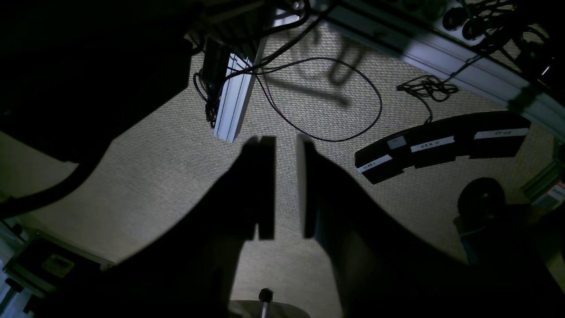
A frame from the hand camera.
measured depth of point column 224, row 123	50.3cm
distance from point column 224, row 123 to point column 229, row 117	2.0cm
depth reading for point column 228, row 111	48.5cm
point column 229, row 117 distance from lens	49.3cm
